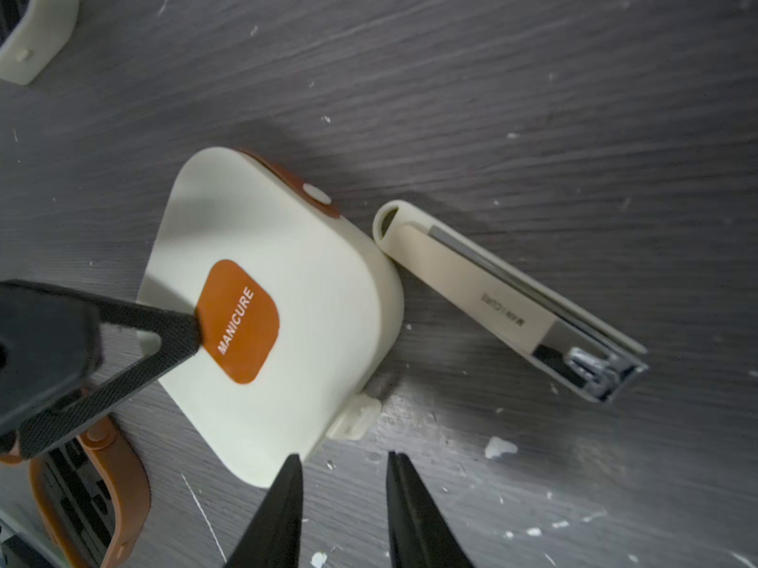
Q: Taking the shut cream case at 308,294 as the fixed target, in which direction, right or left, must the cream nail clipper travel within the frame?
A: left
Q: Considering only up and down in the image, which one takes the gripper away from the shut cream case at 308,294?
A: down
